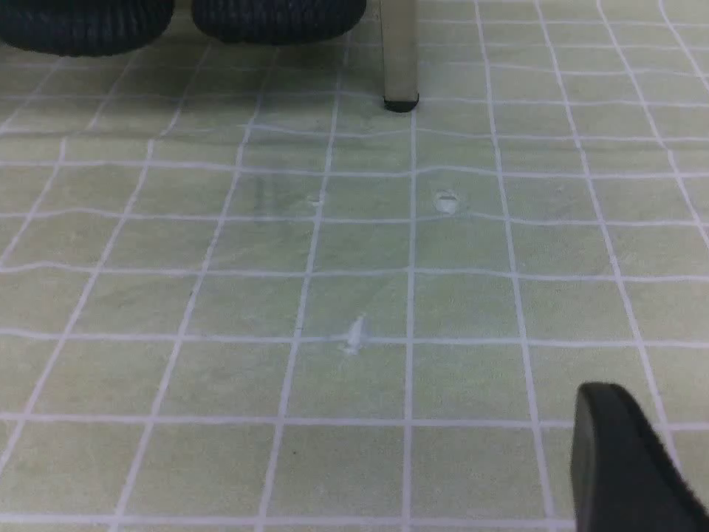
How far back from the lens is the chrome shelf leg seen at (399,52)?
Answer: Looks like 15.5in.
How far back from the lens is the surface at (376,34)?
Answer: Looks like 19.3in.
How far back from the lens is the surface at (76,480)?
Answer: Looks like 9.6in.
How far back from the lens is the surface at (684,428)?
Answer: Looks like 9.5in.
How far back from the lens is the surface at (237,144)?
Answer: Looks like 15.5in.
